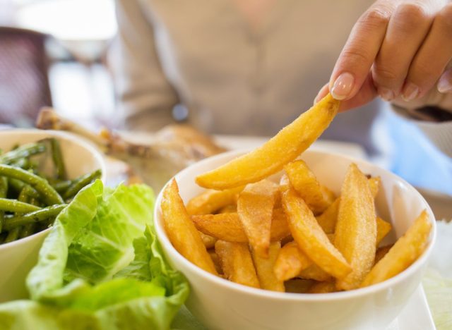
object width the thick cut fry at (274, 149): 0.013 m
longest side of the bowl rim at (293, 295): 0.115 m
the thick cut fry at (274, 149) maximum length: 0.074 m
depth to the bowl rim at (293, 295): 0.253 m
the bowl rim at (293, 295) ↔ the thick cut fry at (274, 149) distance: 0.073 m
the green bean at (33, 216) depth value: 0.315 m
